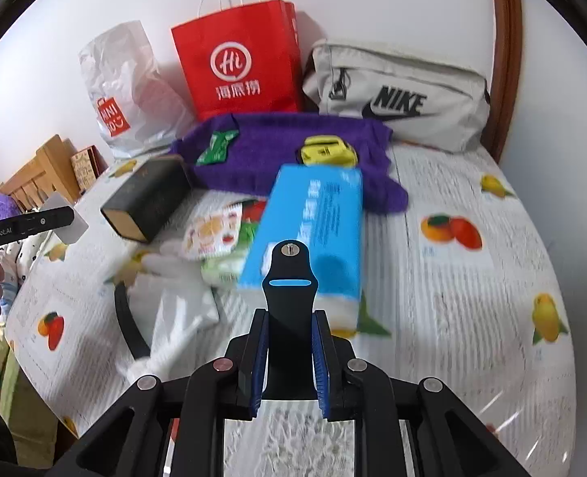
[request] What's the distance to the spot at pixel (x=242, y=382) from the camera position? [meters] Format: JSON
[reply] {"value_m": 0.066}
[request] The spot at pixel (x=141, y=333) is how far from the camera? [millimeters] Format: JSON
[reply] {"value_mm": 184}
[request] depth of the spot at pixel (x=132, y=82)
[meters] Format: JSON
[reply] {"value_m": 0.350}
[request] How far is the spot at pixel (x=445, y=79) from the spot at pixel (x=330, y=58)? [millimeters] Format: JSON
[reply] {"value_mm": 210}
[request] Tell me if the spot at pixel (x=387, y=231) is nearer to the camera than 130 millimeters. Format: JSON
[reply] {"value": false}
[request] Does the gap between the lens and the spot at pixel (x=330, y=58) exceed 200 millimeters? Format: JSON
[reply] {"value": true}
